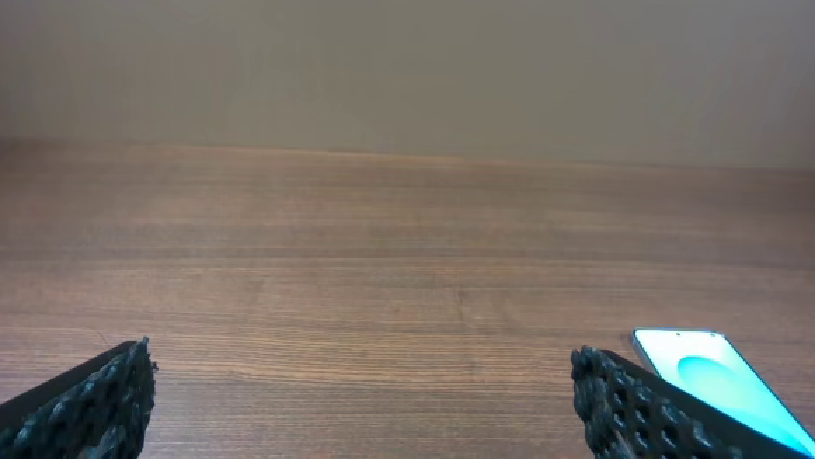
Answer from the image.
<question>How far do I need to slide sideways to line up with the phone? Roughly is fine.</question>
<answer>Should be 228mm right.</answer>
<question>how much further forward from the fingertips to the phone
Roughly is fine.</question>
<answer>172mm in the pointing direction.</answer>
